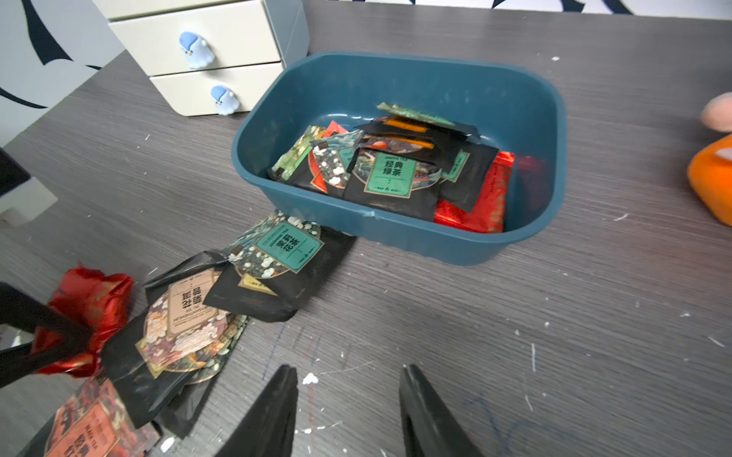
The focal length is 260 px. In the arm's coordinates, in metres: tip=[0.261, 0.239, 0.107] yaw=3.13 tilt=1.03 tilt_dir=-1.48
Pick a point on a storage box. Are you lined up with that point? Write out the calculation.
Storage box: at (455, 82)
Spot straight below the gripper: (379, 387)
Offset right in the image ~ 0.084 m
Offset up in the image ~ 0.223 m
Image right, in the arm's axes = (cos(yaw), sin(yaw)) = (cos(3.13), sin(3.13)) = (-1.000, 0.012)
Image up, in the arm's axes = (-sin(yaw), cos(yaw)) = (-0.012, -1.000)
Move = offset right * image right + offset up * image up = 0.084 * (-1.000, 0.012) + 0.223 * (-0.012, -1.000) = (-0.087, -0.222) m
Target = tip + move = (0.261, 0.239) + (-0.087, -0.222) = (0.174, 0.017) m
Length of the move = sqrt((-0.087)**2 + (-0.222)**2) = 0.238 m
Lined up (within 0.02 m)? 0.238 >= 0.02, so no
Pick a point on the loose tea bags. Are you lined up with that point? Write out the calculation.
Loose tea bags: at (190, 308)
Spot straight below the gripper: (379, 387)
Offset right in the image ~ -0.144 m
Offset up in the image ~ 0.049 m
Image right, in the arm's axes = (cos(yaw), sin(yaw)) = (cos(3.13), sin(3.13)) = (-1.000, 0.012)
Image up, in the arm's axes = (-sin(yaw), cos(yaw)) = (-0.012, -1.000)
Move = offset right * image right + offset up * image up = -0.144 * (-1.000, 0.012) + 0.049 * (-0.012, -1.000) = (0.143, -0.051) m
Target = tip + move = (0.261, 0.239) + (0.143, -0.051) = (0.404, 0.188) m
Length of the move = sqrt(0.143**2 + (-0.051)**2) = 0.152 m
Lined up (within 0.02 m)? 0.152 >= 0.02, so no
